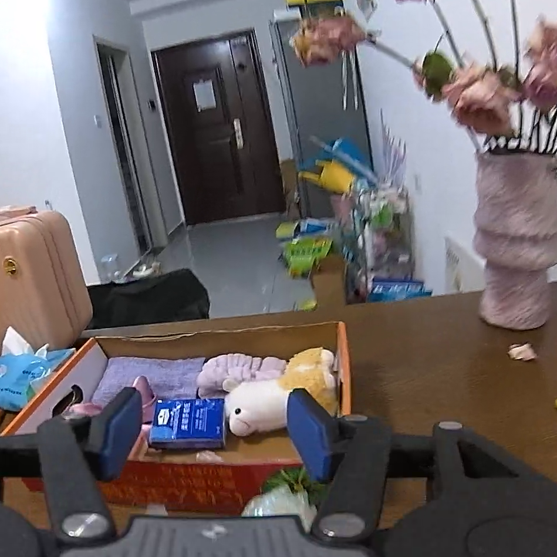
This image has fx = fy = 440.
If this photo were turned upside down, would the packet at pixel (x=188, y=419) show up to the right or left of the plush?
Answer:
Right
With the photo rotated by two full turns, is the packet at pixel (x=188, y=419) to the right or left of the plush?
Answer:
Left
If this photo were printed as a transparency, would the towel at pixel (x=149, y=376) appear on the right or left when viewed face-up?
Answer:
Left
